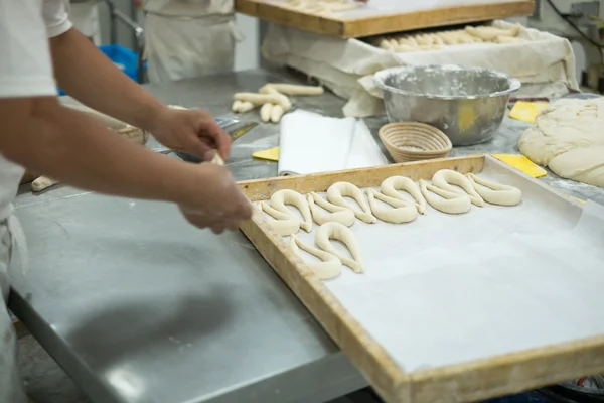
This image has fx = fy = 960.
the dough stick located at [291, 89] est. width	0.03 meters.
point-to-point distance the wicker proofing basket located at [414, 141]–the dough stick located at [291, 89]	0.60 meters.
the dough stick located at [291, 89] tip-to-tip length	0.18 meters.
the wicker proofing basket located at [414, 141] tip-to-tip length	0.17 meters.
approx. length of the dough pretzel shape located at [495, 191]	0.12 meters.
lens-to-dough pretzel shape located at [495, 191] distance	1.99 meters.
